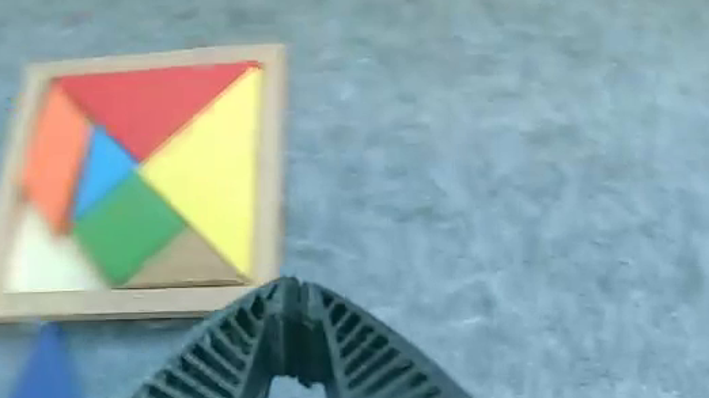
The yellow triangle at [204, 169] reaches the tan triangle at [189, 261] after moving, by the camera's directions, 2 mm to the left, 35 mm down and 16 mm back.
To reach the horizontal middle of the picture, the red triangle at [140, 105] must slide right.
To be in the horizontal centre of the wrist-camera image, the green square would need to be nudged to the right.
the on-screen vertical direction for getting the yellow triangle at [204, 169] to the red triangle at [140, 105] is up
